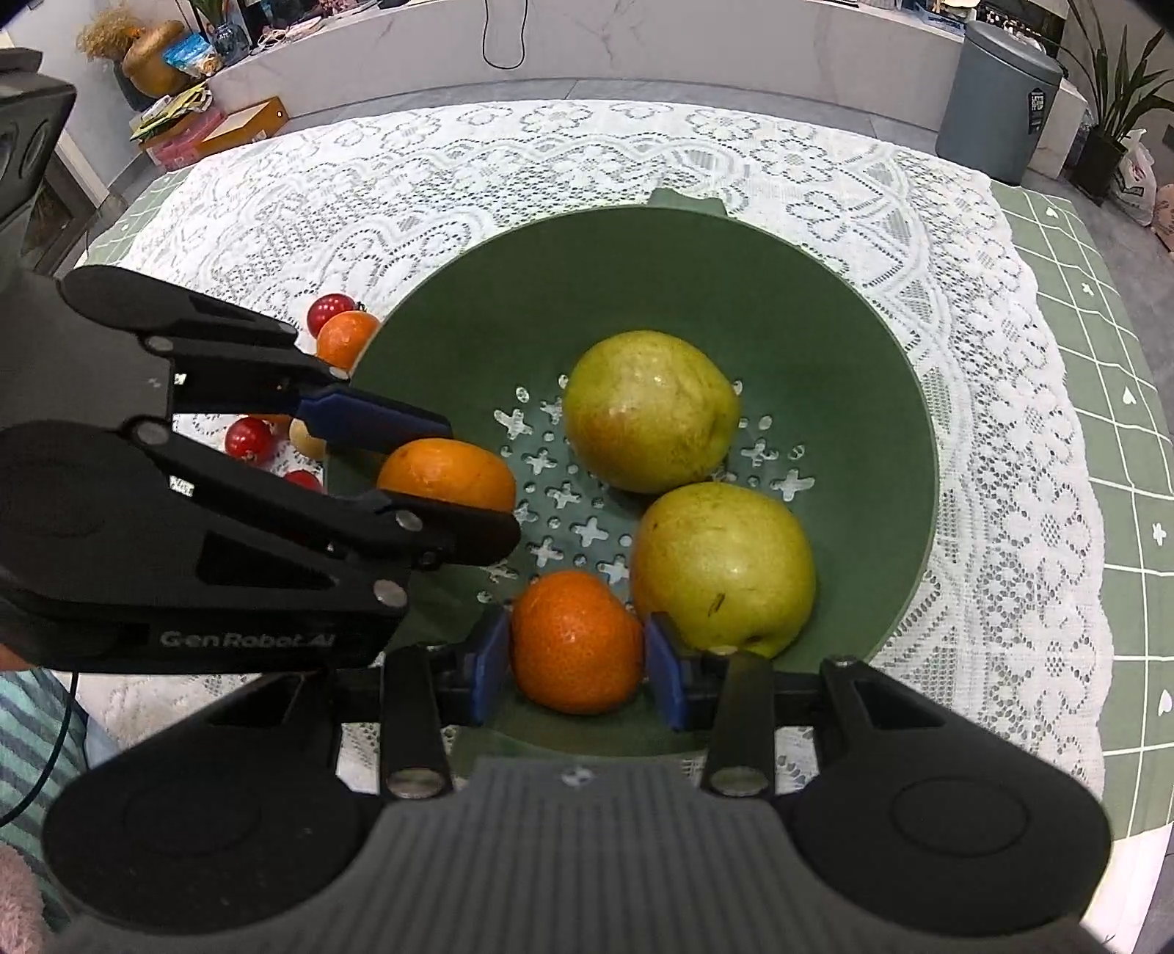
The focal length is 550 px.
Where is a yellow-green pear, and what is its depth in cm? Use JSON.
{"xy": [723, 569], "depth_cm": 15.7}
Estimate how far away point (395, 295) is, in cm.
30.8
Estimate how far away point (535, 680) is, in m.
0.139
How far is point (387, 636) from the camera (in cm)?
9.9
